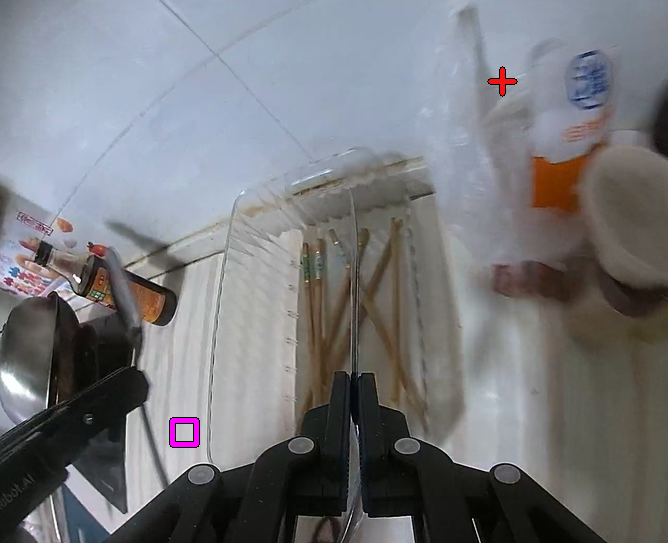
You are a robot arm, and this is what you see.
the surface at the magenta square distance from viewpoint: 345 millimeters
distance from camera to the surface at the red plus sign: 151 millimeters
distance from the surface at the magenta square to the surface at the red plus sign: 476 millimeters
